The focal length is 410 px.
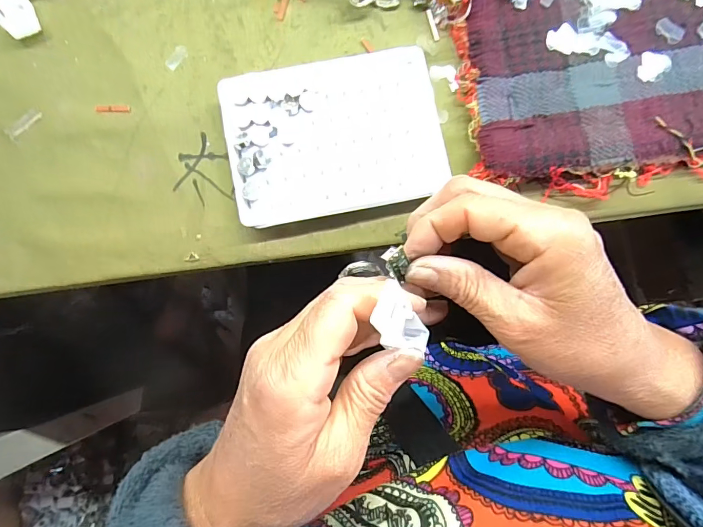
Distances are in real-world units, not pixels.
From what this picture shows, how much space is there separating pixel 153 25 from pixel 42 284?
0.18 metres

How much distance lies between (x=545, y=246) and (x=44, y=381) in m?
0.92

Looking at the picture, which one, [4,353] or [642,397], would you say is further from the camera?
[4,353]

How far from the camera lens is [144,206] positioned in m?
0.26

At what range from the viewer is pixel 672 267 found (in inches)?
37.76

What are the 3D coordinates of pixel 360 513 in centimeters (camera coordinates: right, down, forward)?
(0.5, 14.5, 23.6)

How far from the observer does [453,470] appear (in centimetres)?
24.0

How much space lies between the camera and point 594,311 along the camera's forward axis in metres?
0.17

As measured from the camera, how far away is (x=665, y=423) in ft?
0.62

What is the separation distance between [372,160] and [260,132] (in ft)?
0.23

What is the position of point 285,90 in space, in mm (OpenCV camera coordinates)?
(-41, -107, 252)

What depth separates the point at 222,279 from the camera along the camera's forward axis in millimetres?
1018

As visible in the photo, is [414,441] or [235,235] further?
[414,441]

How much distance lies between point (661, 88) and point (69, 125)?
375 millimetres

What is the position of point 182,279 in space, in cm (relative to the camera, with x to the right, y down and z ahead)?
(-36.7, 3.4, 88.6)

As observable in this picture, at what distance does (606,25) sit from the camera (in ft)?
0.86

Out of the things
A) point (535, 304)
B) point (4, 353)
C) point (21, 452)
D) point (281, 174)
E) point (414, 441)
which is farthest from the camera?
point (4, 353)

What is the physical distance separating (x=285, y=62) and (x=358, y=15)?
0.193 ft

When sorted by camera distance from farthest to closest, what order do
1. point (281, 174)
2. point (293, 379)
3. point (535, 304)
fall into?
point (281, 174)
point (535, 304)
point (293, 379)

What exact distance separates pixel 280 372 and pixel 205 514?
85 mm

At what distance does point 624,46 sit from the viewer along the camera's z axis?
0.26 metres

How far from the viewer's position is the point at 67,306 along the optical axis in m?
0.78
